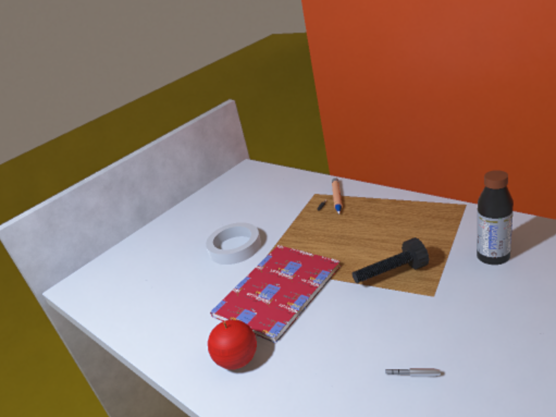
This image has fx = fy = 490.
From where the picture was taken, the book at 276,291 is about 78.6 cm away.
The distance separating the bolt at 409,257 and the bottle at 494,219 is roughly 13.2 cm.
A string stretched from the plug at 415,371 to the book at 276,291 would measure 25.7 cm.
Measured from the camera, the closer of the plug at 415,371 and the bolt at 409,257 is the plug.
The photo places the bottle at 494,219 at a depth of 71.5 cm.
The spot at pixel 429,389 lies at roughly 59.3 cm from the camera.
The camera sees the spot at pixel 232,333 at a depth of 65.0 cm.
The camera sees the spot at pixel 412,261 at a depth of 77.5 cm.
